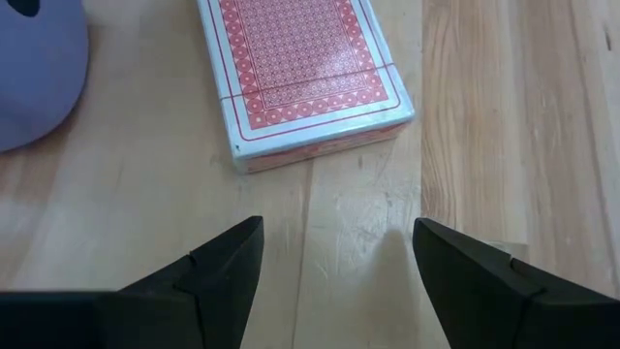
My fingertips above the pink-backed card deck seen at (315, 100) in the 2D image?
no
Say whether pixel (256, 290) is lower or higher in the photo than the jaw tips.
lower
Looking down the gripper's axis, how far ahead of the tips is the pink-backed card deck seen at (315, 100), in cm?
1.9 cm
